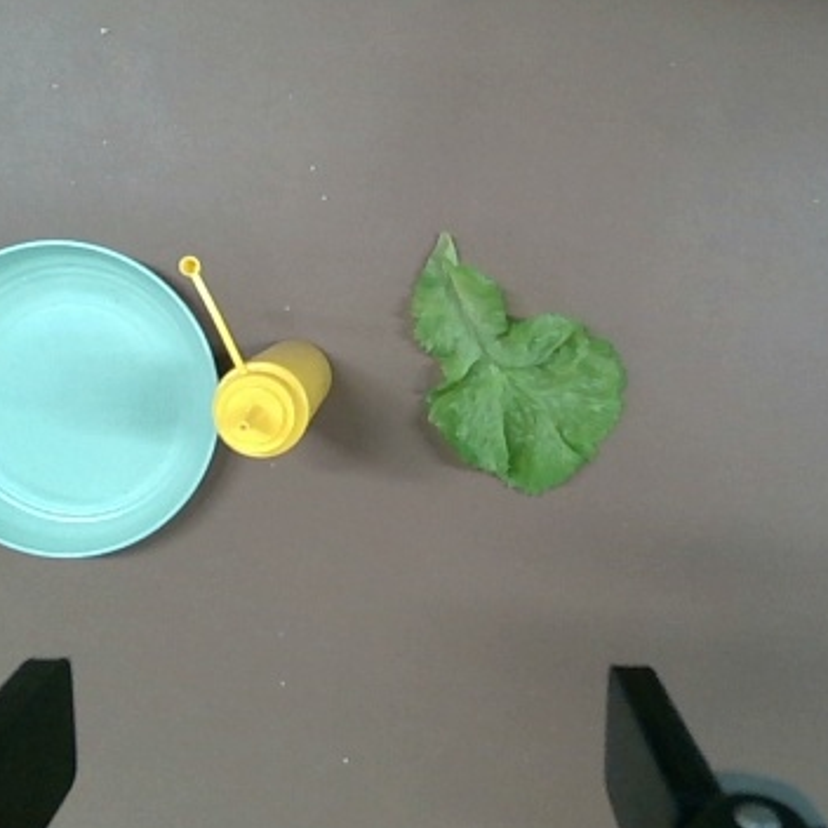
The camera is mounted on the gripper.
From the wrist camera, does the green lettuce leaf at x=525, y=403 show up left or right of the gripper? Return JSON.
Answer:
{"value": "right"}
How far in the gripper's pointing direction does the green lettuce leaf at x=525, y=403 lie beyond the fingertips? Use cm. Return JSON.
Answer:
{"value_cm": 40.9}
